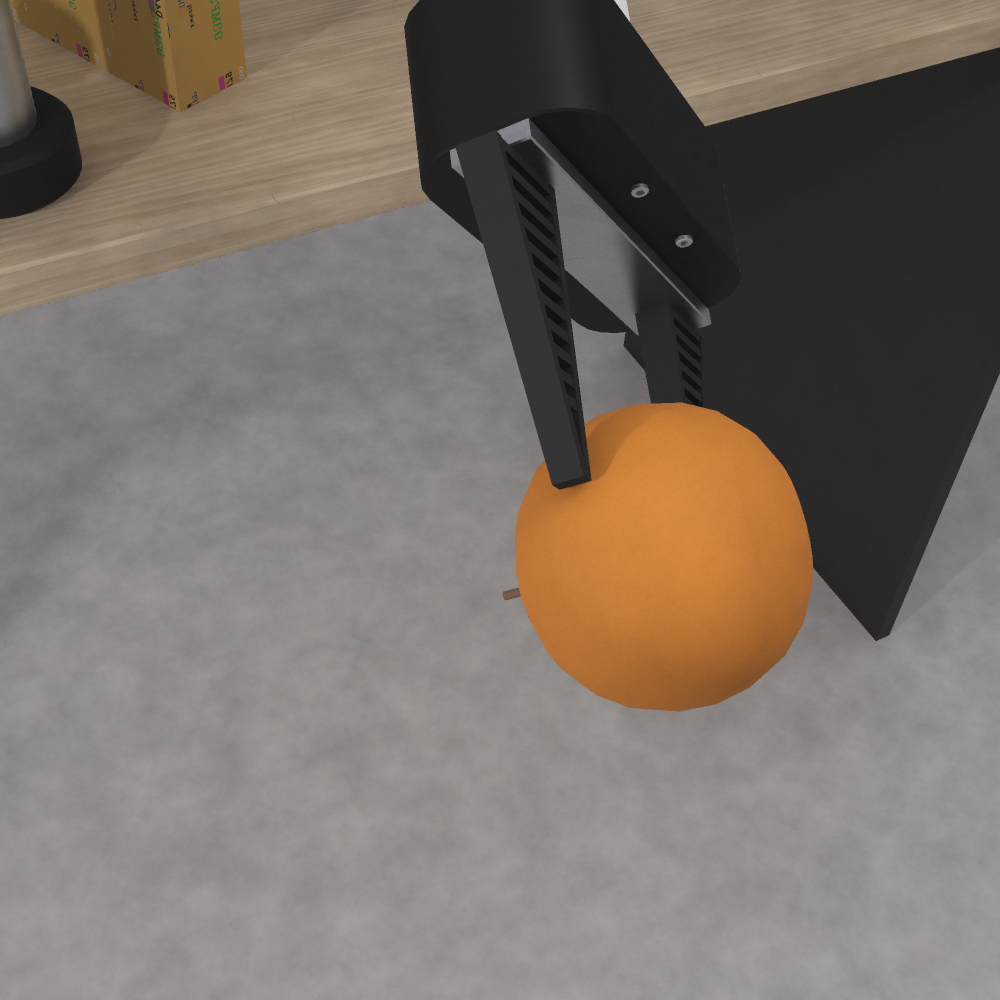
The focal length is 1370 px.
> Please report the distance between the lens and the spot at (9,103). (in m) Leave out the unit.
0.74
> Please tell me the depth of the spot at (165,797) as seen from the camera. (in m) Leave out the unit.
1.44
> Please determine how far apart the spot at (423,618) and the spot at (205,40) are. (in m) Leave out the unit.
0.89
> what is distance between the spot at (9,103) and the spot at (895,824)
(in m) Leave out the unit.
1.14
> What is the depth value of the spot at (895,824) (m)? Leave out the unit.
1.45
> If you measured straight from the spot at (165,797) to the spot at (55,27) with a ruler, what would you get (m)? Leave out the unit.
0.83
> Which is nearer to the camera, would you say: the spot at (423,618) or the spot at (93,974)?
spot at (93,974)
